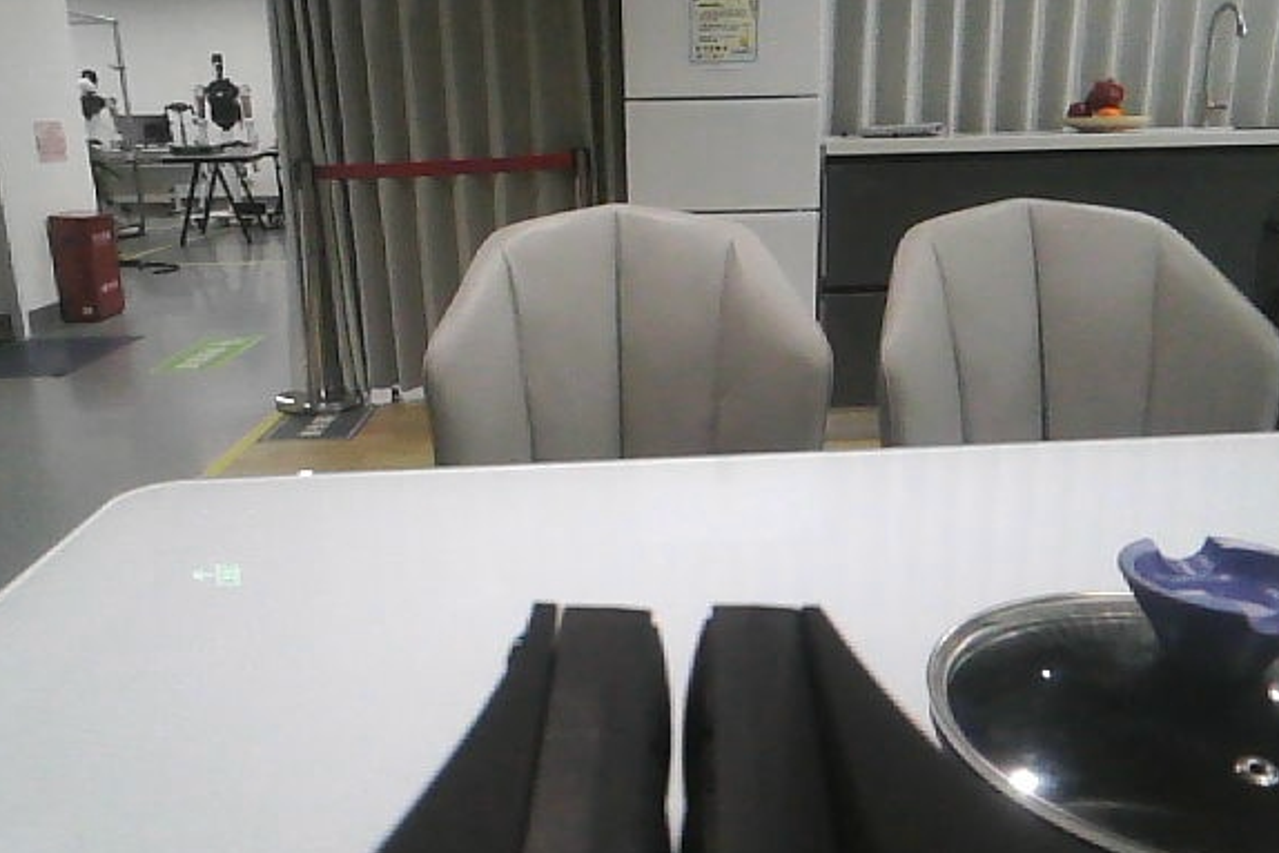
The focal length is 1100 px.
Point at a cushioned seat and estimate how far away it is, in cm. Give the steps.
Position in the image: (609, 330)
Edges: (432, 340), (814, 322)
Size in pixels = sqrt((814 - 432)^2 + (340 - 322)^2) = 382 px
Actual size ≈ 41.9 cm
Distance = focal length * actual size / size in pixels = 1100 * 41.9 / 382 = 120.7 cm
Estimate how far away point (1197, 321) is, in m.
1.26
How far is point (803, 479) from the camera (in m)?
0.86
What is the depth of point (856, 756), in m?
0.09
